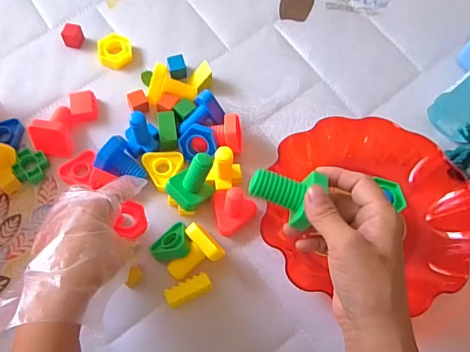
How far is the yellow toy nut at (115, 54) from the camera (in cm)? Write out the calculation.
Edges: (115, 33), (116, 70)
Actual size ≈ 4.8 cm
Apparent size = √((116 − 115)² + (70 − 33)²) = 37 px
Focal length ≈ 400 px
Distance from the camera = focal length × actual size ÷ apparent size = 400 × 4.8 ÷ 37 = 51.9 cm
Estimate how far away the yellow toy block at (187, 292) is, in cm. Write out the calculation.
Edges: (165, 301), (209, 278)
Actual size ≈ 5.2 cm
Apparent size = √((209 − 165)² + (301 − 278)²) = 50 px
Distance from the camera = focal length × actual size ÷ apparent size = 400 × 5.2 ÷ 50 = 41.6 cm
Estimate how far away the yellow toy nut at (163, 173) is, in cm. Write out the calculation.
Edges: (141, 163), (184, 163)
Actual size ≈ 5.0 cm
Apparent size = 184 − 141 = 43 px
Distance from the camera = focal length × actual size ÷ apparent size = 400 × 5.0 ÷ 43 = 46.5 cm
